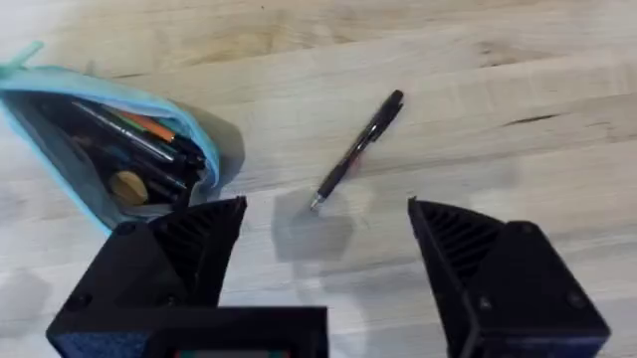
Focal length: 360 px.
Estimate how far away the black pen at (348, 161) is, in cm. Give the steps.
Physical size ≈ 14.3 cm
Edges: (311, 209), (402, 93)
Size in the image = sqrt((402 - 311)^2 + (209 - 93)^2) = 147 px
Depth = focal length * physical size / size in the image = 360 * 14.3 / 147 = 35.0 cm
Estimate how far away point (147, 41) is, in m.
0.38
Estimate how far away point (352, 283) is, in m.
0.35
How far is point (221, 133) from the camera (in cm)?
36.6
